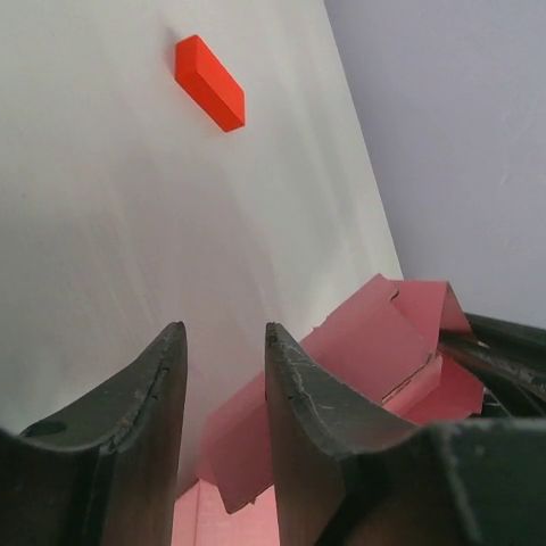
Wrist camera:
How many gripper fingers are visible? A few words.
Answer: Two fingers
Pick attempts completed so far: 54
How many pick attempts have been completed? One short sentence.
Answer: 54 pick attempts have been completed.
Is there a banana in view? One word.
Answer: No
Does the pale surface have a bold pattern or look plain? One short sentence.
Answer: It looks plain, with only soft shadows and faint reflections.
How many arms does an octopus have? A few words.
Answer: Eight arms
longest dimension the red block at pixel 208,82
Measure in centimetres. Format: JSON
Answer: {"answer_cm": 5.6}
